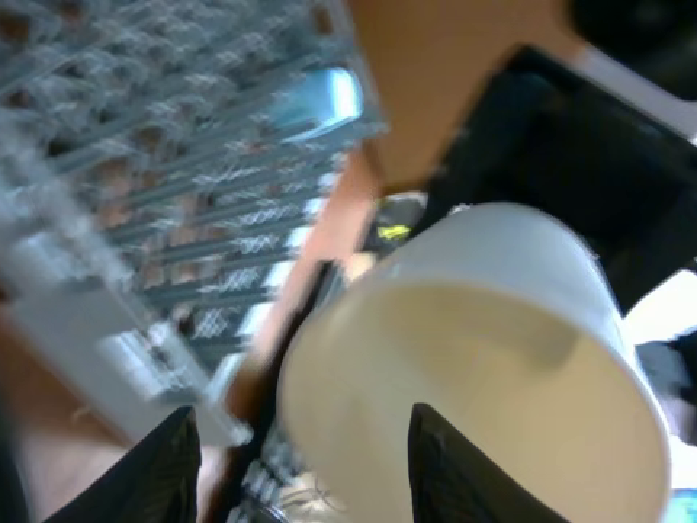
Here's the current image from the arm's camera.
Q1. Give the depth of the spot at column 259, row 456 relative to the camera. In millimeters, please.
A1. That's 427 mm.

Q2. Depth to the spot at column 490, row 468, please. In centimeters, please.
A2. Approximately 7 cm.

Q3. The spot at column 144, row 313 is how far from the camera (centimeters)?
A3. Close to 24 cm.

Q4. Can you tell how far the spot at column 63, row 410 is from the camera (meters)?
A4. Its depth is about 0.29 m.

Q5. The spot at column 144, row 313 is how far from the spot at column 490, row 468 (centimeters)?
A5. Somewhere around 21 cm.

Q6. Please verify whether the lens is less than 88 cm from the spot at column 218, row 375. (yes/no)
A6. Yes.

